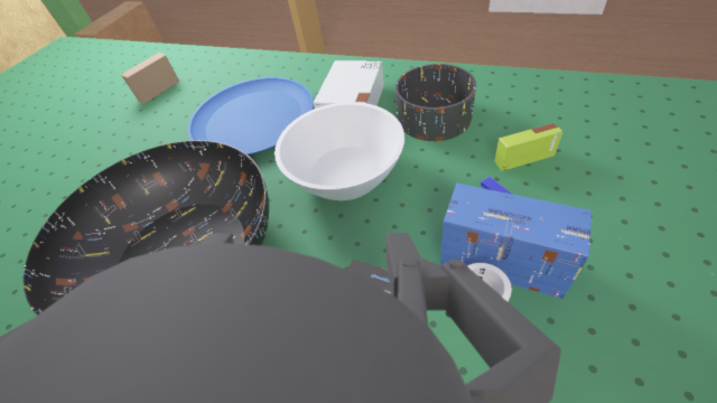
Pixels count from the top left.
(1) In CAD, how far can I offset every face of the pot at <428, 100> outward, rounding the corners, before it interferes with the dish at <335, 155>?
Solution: 2.8 centimetres.
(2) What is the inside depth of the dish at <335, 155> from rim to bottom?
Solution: 4.7 centimetres.
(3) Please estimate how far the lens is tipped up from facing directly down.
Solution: 41 deg.
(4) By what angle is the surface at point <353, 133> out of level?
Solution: 57 deg.
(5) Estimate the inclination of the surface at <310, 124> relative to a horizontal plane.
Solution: 67 deg.
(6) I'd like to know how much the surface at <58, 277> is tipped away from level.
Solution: 60 deg.
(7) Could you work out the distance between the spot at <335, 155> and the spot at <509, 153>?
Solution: 20.8 centimetres.
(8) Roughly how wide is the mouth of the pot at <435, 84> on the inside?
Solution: 9.5 centimetres.
